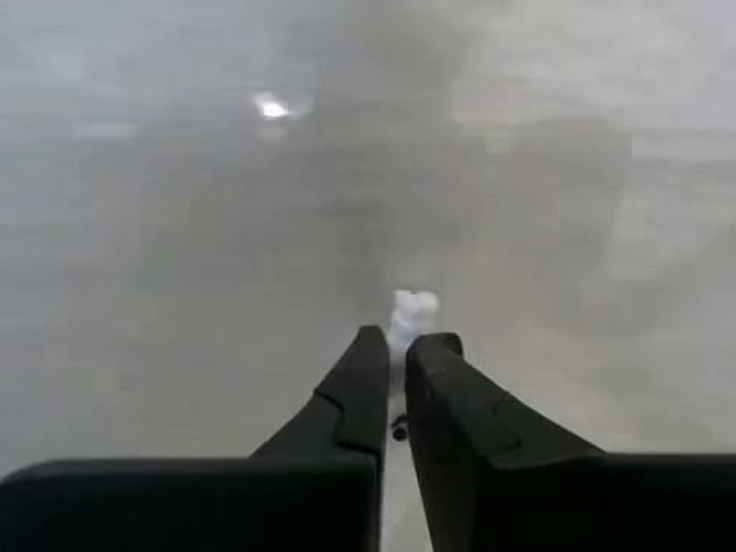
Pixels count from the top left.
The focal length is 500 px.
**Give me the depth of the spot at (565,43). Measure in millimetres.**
91 mm

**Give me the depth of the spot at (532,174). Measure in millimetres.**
100 mm

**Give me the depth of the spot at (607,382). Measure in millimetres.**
122 mm

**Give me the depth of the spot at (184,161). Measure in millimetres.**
98 mm

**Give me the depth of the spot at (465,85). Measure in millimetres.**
93 mm

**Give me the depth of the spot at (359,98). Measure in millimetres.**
94 mm

